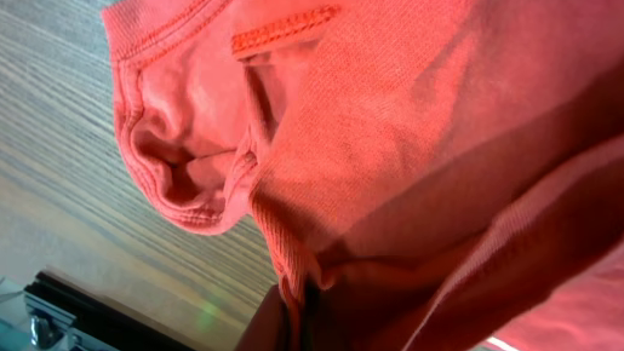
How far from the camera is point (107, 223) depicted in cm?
25.2

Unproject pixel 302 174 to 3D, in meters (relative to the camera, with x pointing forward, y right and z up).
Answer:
(0.114, -0.003, 0.000)

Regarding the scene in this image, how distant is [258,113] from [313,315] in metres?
0.079

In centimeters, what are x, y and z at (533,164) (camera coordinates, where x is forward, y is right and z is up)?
(12.1, 6.7, 0.4)

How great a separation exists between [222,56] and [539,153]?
4.34 inches

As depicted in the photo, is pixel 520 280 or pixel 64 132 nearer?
pixel 520 280

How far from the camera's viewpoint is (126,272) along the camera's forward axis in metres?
0.289

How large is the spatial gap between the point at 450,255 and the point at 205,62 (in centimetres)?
11.0

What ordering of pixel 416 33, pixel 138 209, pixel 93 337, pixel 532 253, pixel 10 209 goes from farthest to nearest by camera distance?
pixel 93 337 → pixel 10 209 → pixel 138 209 → pixel 532 253 → pixel 416 33

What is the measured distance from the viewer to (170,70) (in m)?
0.151

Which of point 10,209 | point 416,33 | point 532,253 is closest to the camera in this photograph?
point 416,33

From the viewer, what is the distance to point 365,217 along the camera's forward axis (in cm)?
12.0

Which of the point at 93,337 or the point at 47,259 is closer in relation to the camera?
the point at 47,259

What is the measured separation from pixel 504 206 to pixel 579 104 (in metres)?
0.036

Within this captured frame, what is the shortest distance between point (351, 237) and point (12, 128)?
0.685 ft

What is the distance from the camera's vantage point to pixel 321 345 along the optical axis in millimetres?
65

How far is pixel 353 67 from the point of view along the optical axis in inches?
4.15

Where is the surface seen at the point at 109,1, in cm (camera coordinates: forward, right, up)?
(14.6, -7.8, 6.7)

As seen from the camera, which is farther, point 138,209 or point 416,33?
point 138,209

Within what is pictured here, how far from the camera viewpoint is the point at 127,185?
0.220 meters

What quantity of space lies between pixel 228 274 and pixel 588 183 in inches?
7.86

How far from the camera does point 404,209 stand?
0.122 m

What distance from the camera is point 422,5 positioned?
3.80 inches
